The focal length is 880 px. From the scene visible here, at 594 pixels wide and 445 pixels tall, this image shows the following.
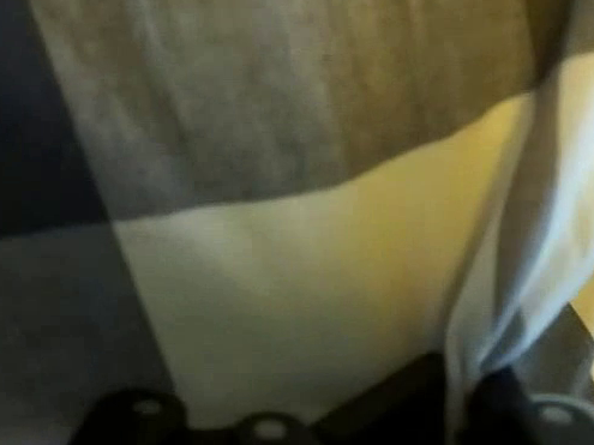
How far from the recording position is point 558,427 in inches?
4.86

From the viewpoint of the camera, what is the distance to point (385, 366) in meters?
0.156

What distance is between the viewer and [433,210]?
15.0cm

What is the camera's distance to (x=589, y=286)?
38.3 centimetres

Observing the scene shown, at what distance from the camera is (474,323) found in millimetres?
148

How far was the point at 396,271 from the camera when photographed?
0.499ft
